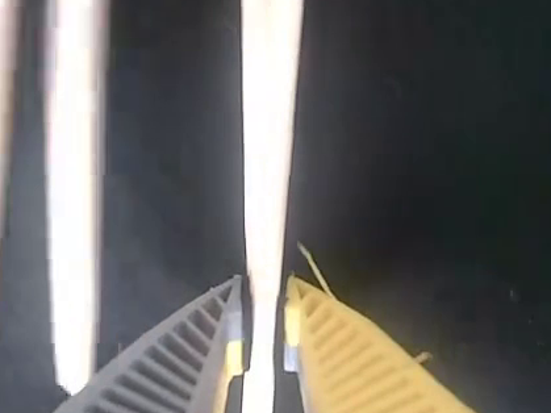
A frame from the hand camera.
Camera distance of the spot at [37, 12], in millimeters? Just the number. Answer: 112
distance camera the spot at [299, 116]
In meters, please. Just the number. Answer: 0.112
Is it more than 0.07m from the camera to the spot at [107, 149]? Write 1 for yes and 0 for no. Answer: 1
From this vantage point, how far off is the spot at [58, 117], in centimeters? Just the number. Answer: 11.9
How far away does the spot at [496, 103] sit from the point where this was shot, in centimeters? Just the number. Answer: 10.6
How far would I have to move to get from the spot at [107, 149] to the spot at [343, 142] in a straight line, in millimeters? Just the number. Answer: 46
